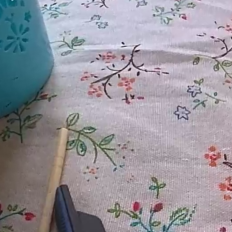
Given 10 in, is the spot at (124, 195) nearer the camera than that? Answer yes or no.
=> Yes.
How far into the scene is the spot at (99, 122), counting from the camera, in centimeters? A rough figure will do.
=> 15 cm or so.
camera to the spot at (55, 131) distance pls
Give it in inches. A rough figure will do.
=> I'd say 6 in.
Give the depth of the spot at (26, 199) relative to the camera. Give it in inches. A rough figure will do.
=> I'd say 5 in.
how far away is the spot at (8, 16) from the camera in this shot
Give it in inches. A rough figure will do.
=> The camera is 5 in from the spot at (8, 16).
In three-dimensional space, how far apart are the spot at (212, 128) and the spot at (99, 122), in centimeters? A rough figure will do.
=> ~6 cm
